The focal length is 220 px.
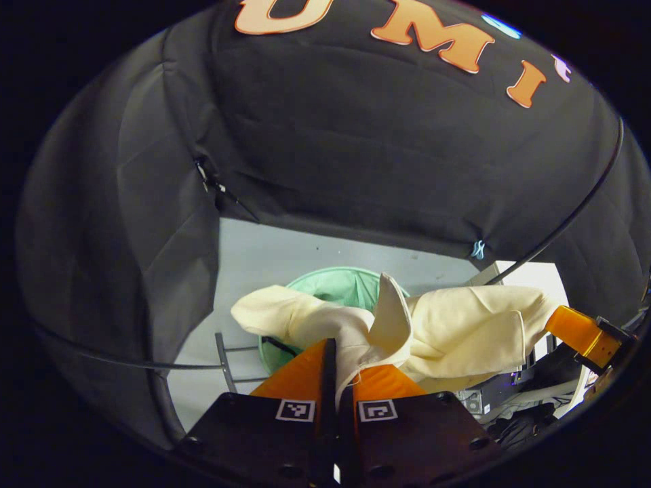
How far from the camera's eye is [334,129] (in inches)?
25.72

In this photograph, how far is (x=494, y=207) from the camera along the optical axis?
2.797ft

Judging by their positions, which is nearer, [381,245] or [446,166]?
[446,166]

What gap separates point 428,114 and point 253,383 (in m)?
1.331

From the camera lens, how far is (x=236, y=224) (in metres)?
1.181

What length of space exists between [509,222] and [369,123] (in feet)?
3.404

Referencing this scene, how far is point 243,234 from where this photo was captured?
3.789ft

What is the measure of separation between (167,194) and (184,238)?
0.231 m

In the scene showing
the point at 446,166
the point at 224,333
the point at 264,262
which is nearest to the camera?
the point at 446,166

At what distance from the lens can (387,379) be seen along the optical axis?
0.270ft

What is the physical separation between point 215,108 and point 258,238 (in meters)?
0.789

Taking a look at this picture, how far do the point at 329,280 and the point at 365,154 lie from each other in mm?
535

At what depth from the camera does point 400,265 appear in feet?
3.891

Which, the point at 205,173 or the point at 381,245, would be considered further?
the point at 381,245

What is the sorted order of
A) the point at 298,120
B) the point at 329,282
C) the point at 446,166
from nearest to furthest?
1. the point at 329,282
2. the point at 298,120
3. the point at 446,166

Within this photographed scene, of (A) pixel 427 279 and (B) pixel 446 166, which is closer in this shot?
(B) pixel 446 166

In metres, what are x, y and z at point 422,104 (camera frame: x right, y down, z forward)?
(0.302, -0.513, 0.506)

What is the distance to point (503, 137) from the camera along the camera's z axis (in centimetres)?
52.7

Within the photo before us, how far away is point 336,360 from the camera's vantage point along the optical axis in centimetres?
10.1

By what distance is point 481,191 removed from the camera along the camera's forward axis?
0.789 metres

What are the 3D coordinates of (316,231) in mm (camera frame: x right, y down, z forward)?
(-50, -76, 1162)

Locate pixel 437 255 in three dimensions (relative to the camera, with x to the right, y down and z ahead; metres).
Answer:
(0.726, 0.087, 1.281)

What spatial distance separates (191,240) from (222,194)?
31.8 cm
